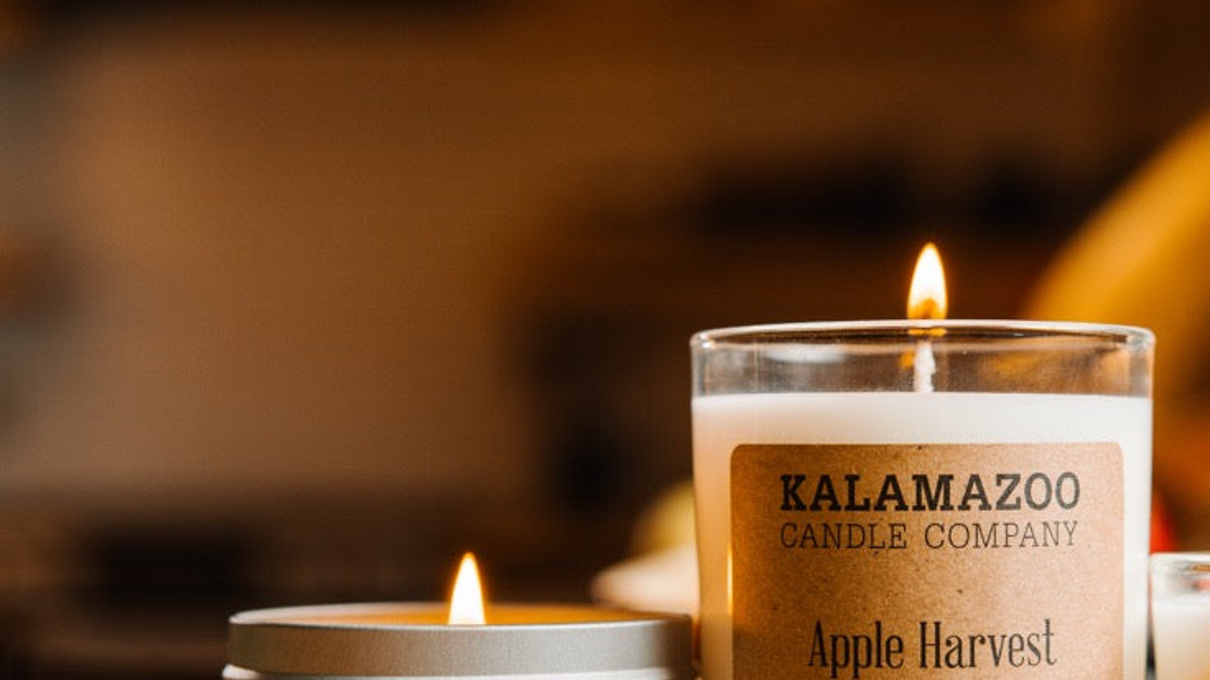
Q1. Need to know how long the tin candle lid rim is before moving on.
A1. Around 79 mm long.

